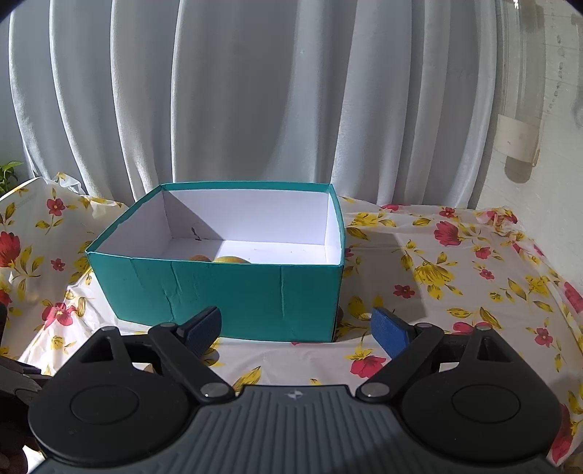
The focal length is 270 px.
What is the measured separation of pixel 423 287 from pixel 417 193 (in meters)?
0.335

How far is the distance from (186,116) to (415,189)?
540 mm

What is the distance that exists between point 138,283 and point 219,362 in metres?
0.122

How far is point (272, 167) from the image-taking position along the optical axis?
1.855 ft

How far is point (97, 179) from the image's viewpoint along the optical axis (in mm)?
491

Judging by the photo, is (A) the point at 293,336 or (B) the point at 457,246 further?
(B) the point at 457,246

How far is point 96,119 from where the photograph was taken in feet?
1.463

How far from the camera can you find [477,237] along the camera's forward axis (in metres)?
0.483

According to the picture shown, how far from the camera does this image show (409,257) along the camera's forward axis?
43.3 centimetres

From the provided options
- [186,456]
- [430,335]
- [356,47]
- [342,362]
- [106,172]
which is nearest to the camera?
[186,456]

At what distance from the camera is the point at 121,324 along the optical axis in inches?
11.55

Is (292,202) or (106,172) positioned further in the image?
(106,172)

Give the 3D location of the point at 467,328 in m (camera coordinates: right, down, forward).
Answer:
(0.228, 0.110, 0.295)

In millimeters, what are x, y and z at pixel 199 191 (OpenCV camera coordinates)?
(-156, -89, 419)

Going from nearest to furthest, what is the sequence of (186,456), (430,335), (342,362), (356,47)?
(186,456), (430,335), (342,362), (356,47)

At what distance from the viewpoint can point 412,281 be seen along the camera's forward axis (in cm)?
38.0

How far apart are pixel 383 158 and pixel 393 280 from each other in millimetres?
300

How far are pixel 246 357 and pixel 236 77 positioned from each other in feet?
1.561

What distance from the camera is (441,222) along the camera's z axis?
513 millimetres

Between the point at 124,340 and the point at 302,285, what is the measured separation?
7.08 inches

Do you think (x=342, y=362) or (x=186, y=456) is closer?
(x=186, y=456)

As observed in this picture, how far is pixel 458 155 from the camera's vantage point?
0.574 metres

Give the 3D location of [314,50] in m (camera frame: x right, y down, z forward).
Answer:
(0.036, -0.370, 0.417)
